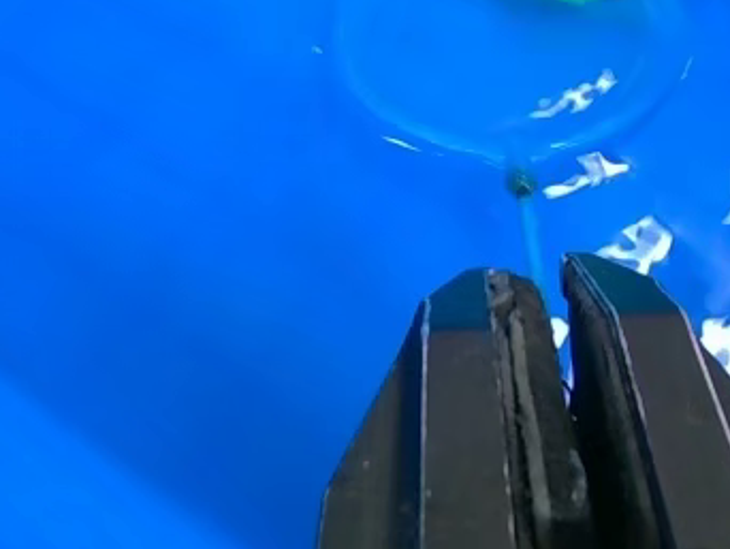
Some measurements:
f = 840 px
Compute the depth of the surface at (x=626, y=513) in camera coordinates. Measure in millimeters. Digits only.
61
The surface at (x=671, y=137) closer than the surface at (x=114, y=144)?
yep
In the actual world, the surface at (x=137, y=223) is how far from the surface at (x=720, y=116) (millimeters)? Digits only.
126
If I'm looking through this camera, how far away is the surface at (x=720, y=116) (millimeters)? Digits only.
167
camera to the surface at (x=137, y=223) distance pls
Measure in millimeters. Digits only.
186
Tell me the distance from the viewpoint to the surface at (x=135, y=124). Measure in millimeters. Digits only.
194
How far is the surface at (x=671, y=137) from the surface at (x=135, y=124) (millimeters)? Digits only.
118
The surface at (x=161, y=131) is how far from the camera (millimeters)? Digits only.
192
